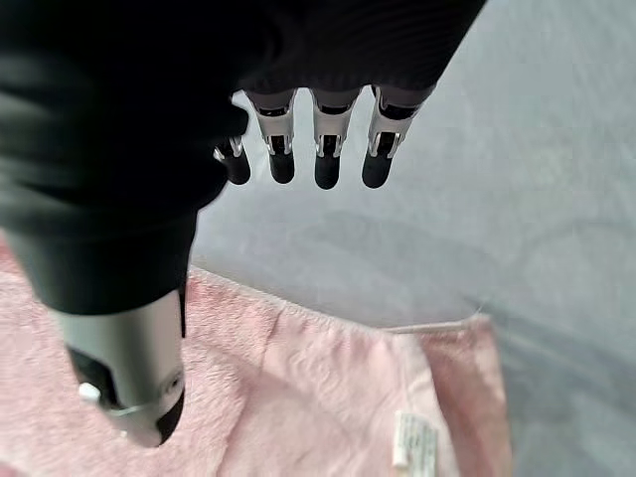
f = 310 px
The surface at x=554, y=63 is at a depth of 0.275 m.
The surface at x=536, y=129 is at a depth of 0.276 m.
The camera is separated from the surface at x=329, y=83 by 0.077 m.
The 3D distance between the surface at x=376, y=297 and the surface at x=504, y=236 comes to 0.126 m.
